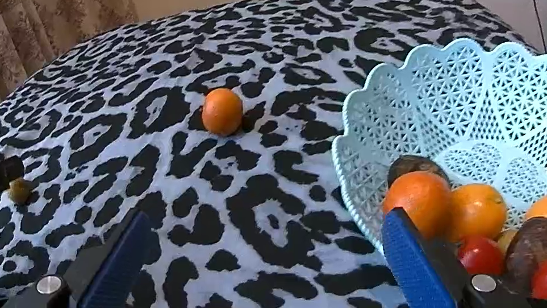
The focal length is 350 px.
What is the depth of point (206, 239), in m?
0.22
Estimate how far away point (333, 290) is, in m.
0.17
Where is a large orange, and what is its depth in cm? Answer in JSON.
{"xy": [221, 114], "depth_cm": 28.8}
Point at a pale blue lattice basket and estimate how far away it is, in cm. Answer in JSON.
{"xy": [505, 116], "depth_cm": 22.8}
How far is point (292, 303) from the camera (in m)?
0.17
